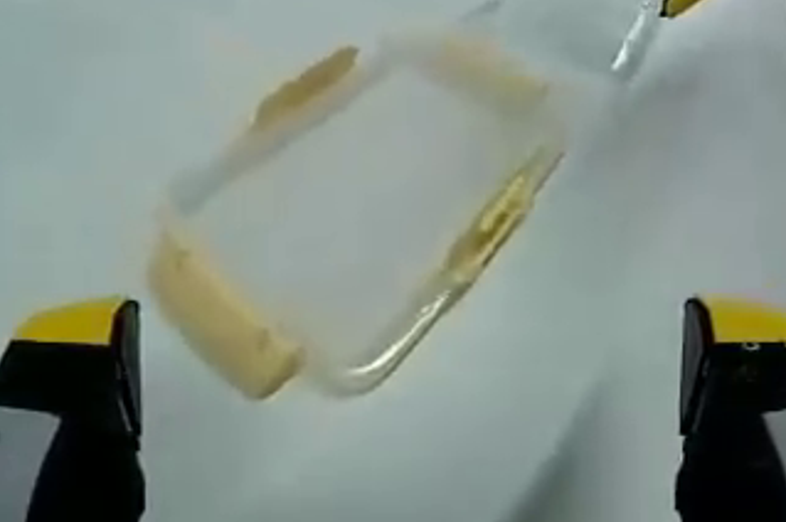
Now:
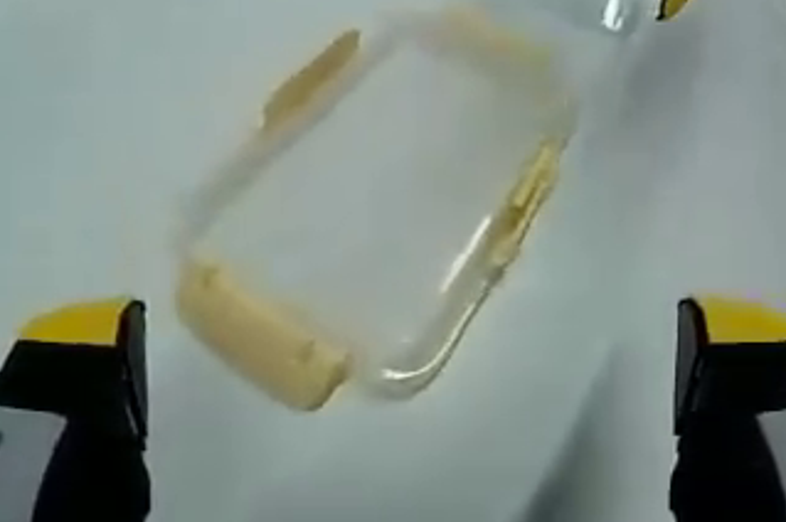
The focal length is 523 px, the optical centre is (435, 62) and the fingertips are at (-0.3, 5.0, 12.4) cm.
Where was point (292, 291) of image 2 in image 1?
[262, 284]
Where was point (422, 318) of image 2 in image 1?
[380, 323]
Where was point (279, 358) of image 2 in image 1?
[236, 344]
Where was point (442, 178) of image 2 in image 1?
[420, 197]
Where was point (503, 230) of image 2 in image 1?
[468, 251]
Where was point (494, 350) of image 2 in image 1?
[446, 361]
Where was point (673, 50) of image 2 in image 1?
[672, 92]
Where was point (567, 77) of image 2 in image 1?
[561, 114]
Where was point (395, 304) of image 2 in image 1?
[358, 307]
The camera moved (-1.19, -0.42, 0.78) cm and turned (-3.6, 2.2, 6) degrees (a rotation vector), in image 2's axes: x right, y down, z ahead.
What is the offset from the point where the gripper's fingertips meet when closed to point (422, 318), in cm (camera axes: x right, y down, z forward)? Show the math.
Match in image 1: (380, 323)
Lens distortion: large, but it has little effect on this depth
Corrected for the turn = (380, 323) rotated by (3.6, -2.2, -6) degrees = (387, 289)
Disparity in x = 387 - 422 = -35 px
Pixels from centre = 387 - 435 = -48 px
Depth = (focal length * move right - pixels from centre * move ahead) / disparity = (523 * (-1.19) - (-48) * 0.78) / (-35) = (-622.37 - (-37.44)) / (-35) = -584.93 / (-35) = 16.7 cm
Right of the camera ≈ -0.4 cm
Down from the camera ≈ 9.0 cm
From the fingertips = (right, down, depth) - fingertips = (-0.4, 9.0, 16.7) - (-0.3, 5.0, 12.4) = (-0.1, 4.0, 4.3) cm
Would the fingertips close on that exact spot? no
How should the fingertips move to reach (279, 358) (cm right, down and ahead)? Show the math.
Match in image 1: (236, 344)
Lens distortion: too large to triangulate
Depth by eye ≈ 14.2 cm
Right of the camera ≈ -5.0 cm
Down from the camera ≈ 9.4 cm
From the fingertips = (right, down, depth) - fingertips = (-5.0, 9.4, 14.2) - (-0.3, 5.0, 12.4) = (-4.7, 4.4, 1.8) cm
Would the fingertips close on that exact spot? no
